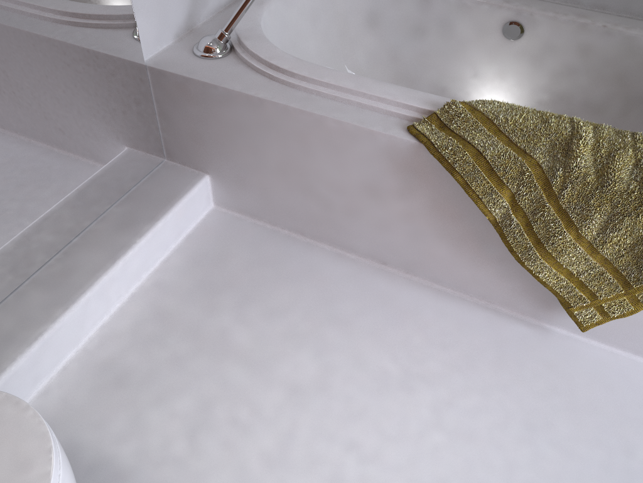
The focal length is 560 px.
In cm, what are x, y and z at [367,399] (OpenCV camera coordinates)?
(11, 38, 134)

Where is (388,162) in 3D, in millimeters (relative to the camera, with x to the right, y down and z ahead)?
(168, -198, 1400)

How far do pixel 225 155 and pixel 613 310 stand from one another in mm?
1116

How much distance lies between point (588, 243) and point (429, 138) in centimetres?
43

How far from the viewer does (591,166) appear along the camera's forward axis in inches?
47.7

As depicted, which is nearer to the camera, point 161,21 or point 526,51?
point 161,21

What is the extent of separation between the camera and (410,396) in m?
1.35

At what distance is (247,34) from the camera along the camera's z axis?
1.63m

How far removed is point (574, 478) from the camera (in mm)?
1220

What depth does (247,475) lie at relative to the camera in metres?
1.20

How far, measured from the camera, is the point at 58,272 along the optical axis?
4.69 feet

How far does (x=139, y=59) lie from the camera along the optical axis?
1513 mm

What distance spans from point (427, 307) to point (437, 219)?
259 mm

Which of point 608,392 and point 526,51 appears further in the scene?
point 526,51

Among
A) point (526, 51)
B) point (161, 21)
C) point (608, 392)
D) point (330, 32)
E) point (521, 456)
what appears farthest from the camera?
point (330, 32)

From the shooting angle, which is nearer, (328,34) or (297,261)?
(297,261)

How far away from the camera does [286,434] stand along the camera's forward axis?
1.27 metres

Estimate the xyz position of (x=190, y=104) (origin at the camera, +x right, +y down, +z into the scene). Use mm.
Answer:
(-370, -386, 1574)

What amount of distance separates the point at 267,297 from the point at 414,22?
116 centimetres

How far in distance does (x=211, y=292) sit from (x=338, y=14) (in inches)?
44.9

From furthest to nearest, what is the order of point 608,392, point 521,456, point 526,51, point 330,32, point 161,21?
1. point 330,32
2. point 526,51
3. point 161,21
4. point 608,392
5. point 521,456

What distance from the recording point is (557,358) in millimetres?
1440

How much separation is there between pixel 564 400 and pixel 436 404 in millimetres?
317
